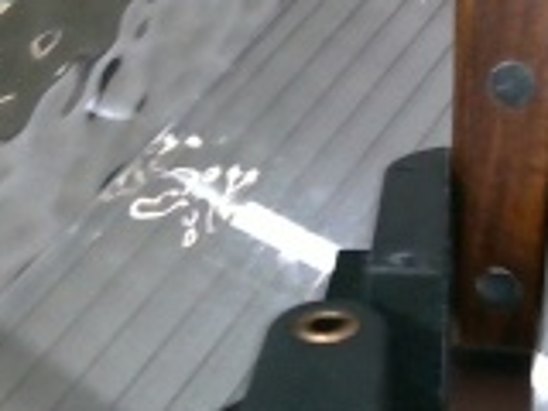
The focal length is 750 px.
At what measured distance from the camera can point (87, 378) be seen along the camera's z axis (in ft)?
0.599

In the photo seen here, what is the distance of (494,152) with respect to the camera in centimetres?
8.2

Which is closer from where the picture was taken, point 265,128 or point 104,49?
point 104,49

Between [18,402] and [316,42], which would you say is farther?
[316,42]

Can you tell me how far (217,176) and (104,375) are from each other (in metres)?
0.054

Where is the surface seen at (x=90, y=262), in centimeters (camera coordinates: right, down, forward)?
(-4.3, 1.3, 19.4)

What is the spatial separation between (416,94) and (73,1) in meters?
0.092

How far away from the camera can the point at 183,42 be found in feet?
0.632

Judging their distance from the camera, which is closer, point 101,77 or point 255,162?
point 101,77

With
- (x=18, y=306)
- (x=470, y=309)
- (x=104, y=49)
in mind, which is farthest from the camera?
(x=18, y=306)

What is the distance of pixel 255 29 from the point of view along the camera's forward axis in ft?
0.704

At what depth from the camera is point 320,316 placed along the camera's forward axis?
70 millimetres

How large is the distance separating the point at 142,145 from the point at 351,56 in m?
0.062

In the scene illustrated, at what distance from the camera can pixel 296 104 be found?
207 mm

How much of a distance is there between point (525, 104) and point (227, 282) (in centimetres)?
11.8

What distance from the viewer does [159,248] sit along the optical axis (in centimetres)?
19.4

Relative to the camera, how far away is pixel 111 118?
0.187 meters

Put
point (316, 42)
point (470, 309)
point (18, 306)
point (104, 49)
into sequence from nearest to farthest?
point (470, 309), point (104, 49), point (18, 306), point (316, 42)

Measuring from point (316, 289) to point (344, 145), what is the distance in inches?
1.60

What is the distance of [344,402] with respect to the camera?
59mm

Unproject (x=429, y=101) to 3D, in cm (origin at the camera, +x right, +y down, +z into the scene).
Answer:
(4.3, -2.9, 20.2)

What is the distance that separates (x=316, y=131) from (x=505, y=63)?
0.124m

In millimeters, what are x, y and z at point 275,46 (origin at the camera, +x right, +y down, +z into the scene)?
(1, -46, 216)
